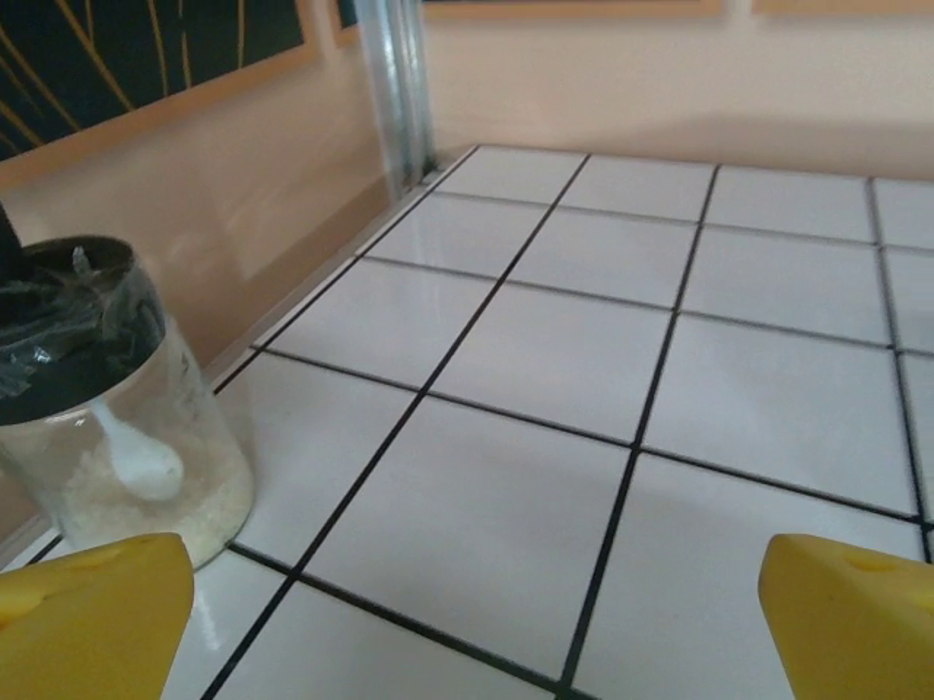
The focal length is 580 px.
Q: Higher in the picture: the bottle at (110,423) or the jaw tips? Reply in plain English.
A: The bottle at (110,423) is higher in the picture.
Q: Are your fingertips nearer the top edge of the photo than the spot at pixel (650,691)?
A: Yes.
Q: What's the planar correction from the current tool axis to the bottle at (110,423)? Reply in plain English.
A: The alignment correction needed for the bottle at (110,423) in the gripper frame is 10.7cm to the left and 2.2cm down.
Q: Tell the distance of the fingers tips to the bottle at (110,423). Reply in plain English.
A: From the fingertips, the distance to the bottle at (110,423) comes to 13.1cm.
